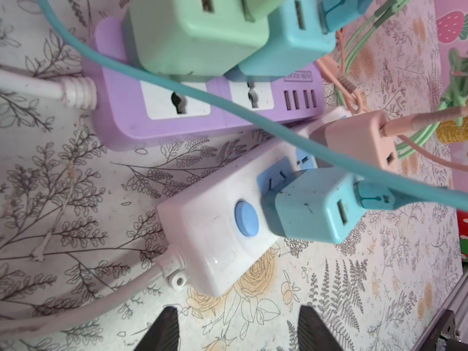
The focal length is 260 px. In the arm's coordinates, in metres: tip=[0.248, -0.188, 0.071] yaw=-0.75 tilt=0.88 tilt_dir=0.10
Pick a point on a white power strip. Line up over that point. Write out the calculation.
White power strip: pixel (218, 253)
Going straight down, the gripper lands at: (168, 287)
Offset right in the image: about 0.013 m
Offset up in the image: about 0.018 m
Image right, in the arm's axes = (cos(yaw), sin(yaw)) = (cos(-0.75), sin(-0.75)) = (0.732, -0.682)
Image up, in the arm's axes = (-sin(yaw), cos(yaw)) = (0.682, 0.732)
Move = offset right * image right + offset up * image up = 0.013 * (0.732, -0.682) + 0.018 * (0.682, 0.732) = (0.022, 0.004) m
New position = tip + move = (0.248, -0.188) + (0.022, 0.004) = (0.270, -0.184) m
Distance to move = sqrt(0.022^2 + 0.004^2) = 0.022 m
Lined up before moving (within 0.02 m)? 0.022 >= 0.02, so no
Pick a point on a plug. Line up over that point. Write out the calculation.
Plug: pixel (190, 32)
Going straight down, the gripper lands at: (168, 287)
Offset right in the image: about -0.029 m, ignoring height (the point only appears right of the landing spot because of the viewpoint)
Offset up in the image: about 0.087 m
Image right, in the arm's axes = (cos(yaw), sin(yaw)) = (cos(-0.75), sin(-0.75)) = (0.732, -0.682)
Image up, in the arm's axes = (-sin(yaw), cos(yaw)) = (0.682, 0.732)
Move = offset right * image right + offset up * image up = -0.029 * (0.732, -0.682) + 0.087 * (0.682, 0.732) = (0.038, 0.083) m
New position = tip + move = (0.248, -0.188) + (0.038, 0.083) = (0.286, -0.105) m
Distance to move = sqrt(0.038^2 + 0.083^2) = 0.091 m
Lined up before moving (within 0.02 m)? 0.091 >= 0.02, so no
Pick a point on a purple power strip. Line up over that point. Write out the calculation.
Purple power strip: pixel (126, 129)
Going straight down, the gripper lands at: (168, 287)
Offset right in the image: about -0.034 m
Offset up in the image: about 0.069 m
Image right, in the arm's axes = (cos(yaw), sin(yaw)) = (cos(-0.75), sin(-0.75)) = (0.732, -0.682)
Image up, in the arm's axes = (-sin(yaw), cos(yaw)) = (0.682, 0.732)
Move = offset right * image right + offset up * image up = -0.034 * (0.732, -0.682) + 0.069 * (0.682, 0.732) = (0.022, 0.074) m
New position = tip + move = (0.248, -0.188) + (0.022, 0.074) = (0.270, -0.114) m
Distance to move = sqrt(0.022^2 + 0.074^2) = 0.077 m
Lined up before moving (within 0.02 m)? 0.077 >= 0.02, so no
